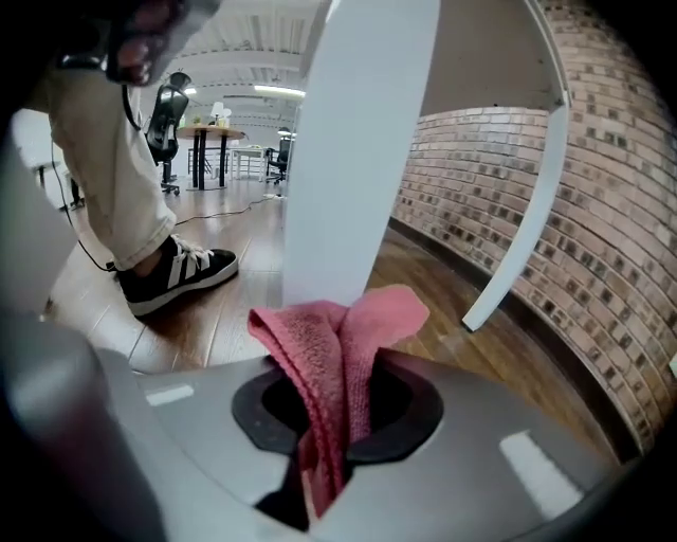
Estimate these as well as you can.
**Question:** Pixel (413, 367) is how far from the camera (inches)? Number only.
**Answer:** 2.6

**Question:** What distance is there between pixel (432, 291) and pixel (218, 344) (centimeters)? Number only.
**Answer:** 65.0

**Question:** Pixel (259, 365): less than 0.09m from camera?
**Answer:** Yep

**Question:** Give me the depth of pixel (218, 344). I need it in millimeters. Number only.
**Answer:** 224

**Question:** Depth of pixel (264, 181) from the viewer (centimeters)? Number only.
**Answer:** 313.6

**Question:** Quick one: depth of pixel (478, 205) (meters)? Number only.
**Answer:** 0.643

